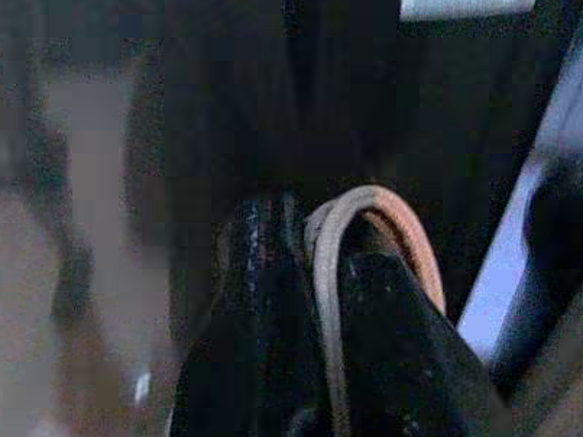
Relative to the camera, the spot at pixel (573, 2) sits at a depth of 25.7 cm.
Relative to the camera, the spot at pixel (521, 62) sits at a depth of 27.7 cm.
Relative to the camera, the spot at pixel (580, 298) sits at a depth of 37.3 cm.
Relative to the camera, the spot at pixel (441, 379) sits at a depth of 6.3 cm.
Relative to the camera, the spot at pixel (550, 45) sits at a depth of 27.2 cm.
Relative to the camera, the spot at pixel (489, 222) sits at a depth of 35.6 cm.
